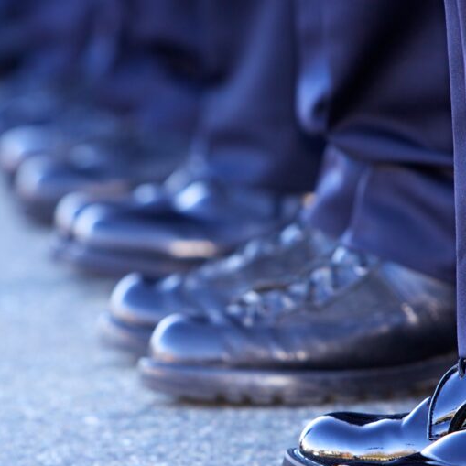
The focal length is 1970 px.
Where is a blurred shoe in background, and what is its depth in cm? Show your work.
Location: (314, 337)
Edges: (139, 364), (454, 314)
Apparent size = √((454 - 139)² + (364 - 314)²) = 319 px
Physical size ≈ 28.2 cm
Depth = focal length · physical size / apparent size = 1970 · 28.2 / 319 = 174.2 cm
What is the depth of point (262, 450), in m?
1.624
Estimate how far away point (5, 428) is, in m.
1.736
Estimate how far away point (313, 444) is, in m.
1.429
